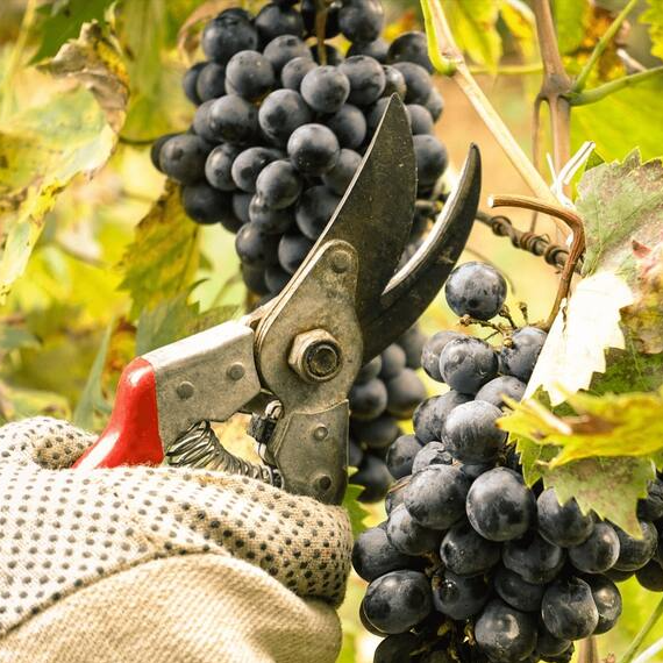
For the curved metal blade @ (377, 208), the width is 1.9 cm.
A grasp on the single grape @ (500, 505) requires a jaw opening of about 1.7 cm.
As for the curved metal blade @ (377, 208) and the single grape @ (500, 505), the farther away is the curved metal blade.
